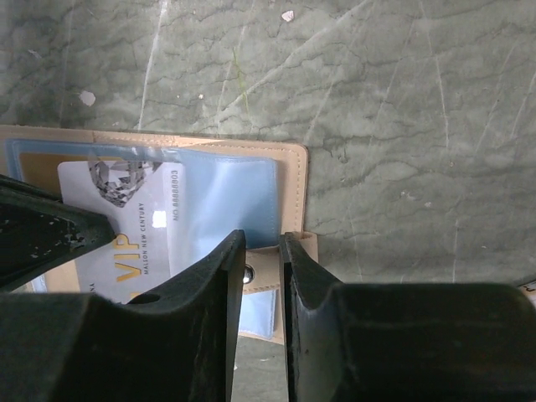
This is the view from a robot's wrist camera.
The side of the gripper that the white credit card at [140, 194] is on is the left.
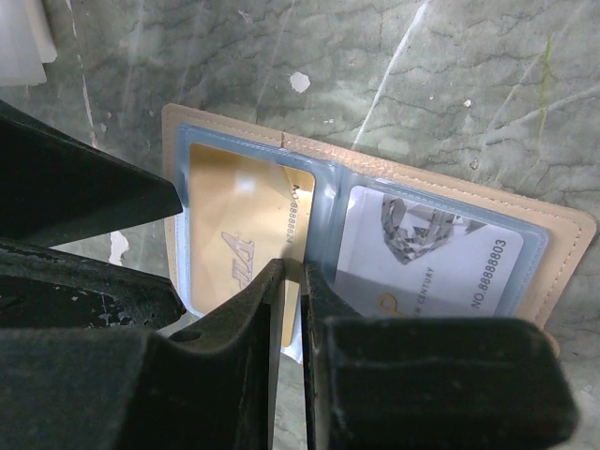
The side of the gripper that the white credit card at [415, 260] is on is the right.
